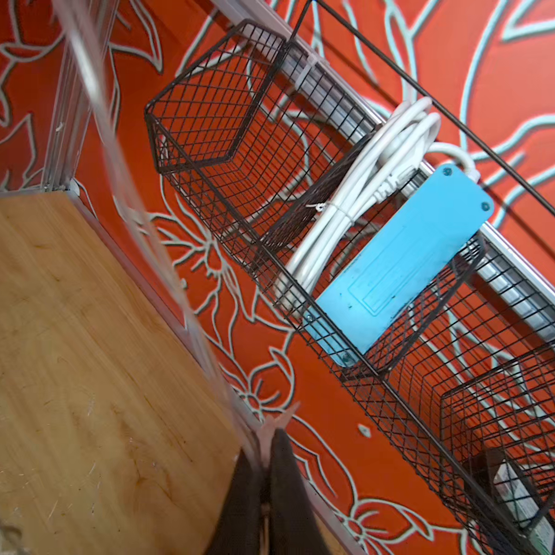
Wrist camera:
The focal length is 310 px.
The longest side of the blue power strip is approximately 14 centimeters.
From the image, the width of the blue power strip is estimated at 5 centimeters.
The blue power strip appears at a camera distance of 23 centimeters.
